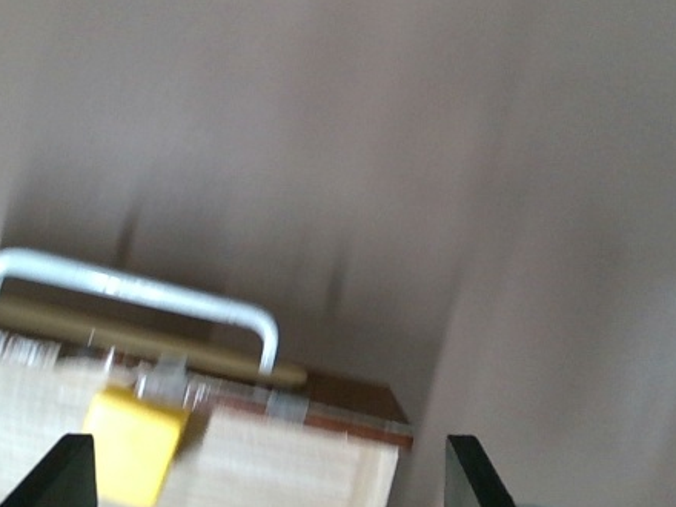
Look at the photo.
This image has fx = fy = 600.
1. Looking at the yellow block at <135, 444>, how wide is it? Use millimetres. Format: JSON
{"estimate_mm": 44}
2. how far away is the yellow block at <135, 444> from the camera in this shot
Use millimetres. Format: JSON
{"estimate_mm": 318}
